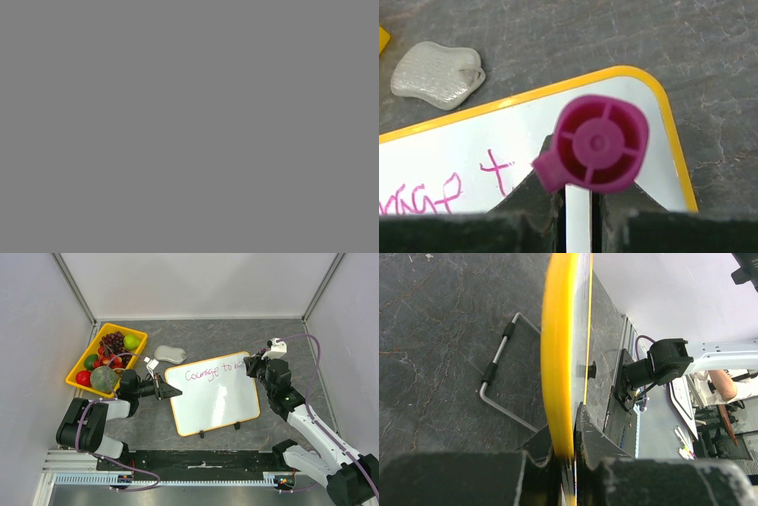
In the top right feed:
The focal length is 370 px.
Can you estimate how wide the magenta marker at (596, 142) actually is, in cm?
1.9 cm
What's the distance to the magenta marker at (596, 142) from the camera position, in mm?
70 mm
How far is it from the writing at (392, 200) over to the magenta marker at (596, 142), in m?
0.230 m
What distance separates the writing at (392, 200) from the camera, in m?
0.248 m
